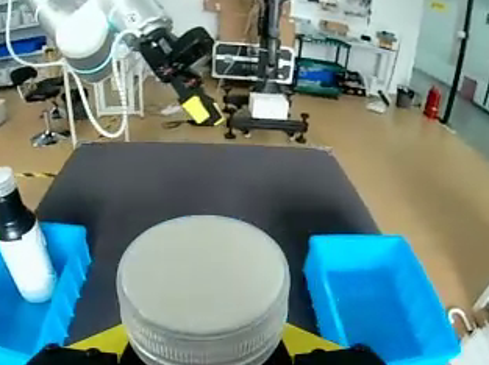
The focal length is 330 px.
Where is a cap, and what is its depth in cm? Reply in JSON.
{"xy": [202, 278], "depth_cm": 7.9}
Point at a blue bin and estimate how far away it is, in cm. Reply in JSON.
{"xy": [375, 300], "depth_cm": 45.9}
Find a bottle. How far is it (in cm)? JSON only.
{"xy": [17, 234], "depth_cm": 34.2}
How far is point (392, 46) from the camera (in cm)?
393.5
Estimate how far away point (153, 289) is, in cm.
7.6
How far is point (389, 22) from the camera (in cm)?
388.6
